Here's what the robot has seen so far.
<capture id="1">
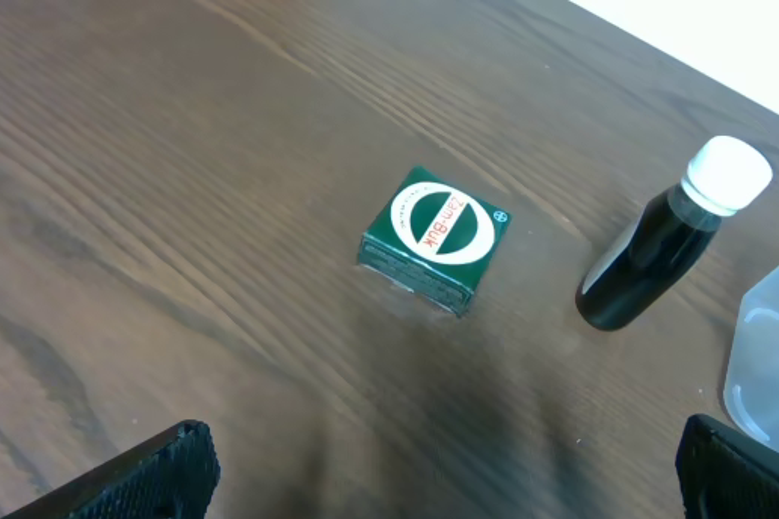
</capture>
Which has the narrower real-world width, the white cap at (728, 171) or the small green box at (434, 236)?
The white cap

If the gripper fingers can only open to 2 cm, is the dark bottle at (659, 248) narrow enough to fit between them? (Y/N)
N

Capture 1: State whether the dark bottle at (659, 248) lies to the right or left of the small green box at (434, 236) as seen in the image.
Right

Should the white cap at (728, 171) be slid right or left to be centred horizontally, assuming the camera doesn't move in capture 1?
Left

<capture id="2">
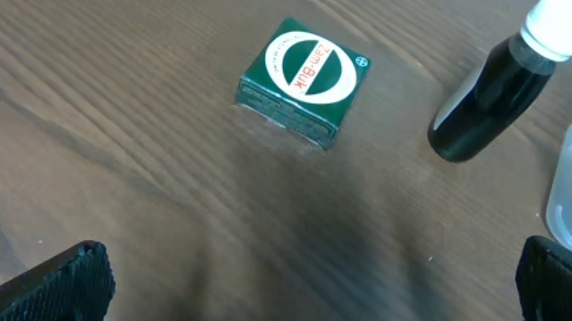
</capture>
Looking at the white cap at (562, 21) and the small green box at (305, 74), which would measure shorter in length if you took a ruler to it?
The white cap

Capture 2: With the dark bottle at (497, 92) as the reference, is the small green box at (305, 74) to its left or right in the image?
Left

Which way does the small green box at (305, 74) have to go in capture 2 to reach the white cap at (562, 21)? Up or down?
Up

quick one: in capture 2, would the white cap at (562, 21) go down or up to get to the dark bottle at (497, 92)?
Down

